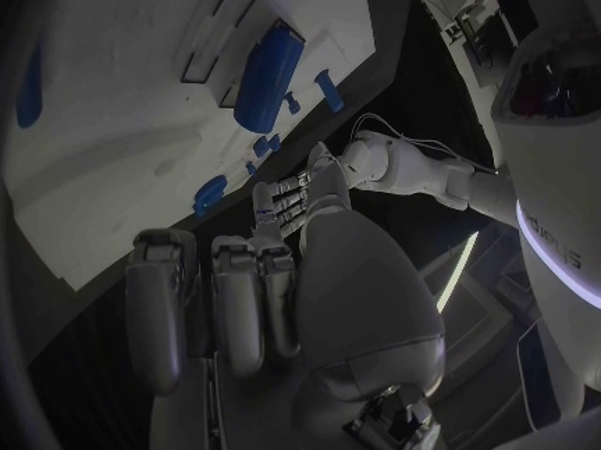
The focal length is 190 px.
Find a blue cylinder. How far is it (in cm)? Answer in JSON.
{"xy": [271, 63], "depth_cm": 10.3}
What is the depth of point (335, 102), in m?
0.209
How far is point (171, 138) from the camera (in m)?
0.123
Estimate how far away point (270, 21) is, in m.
0.086
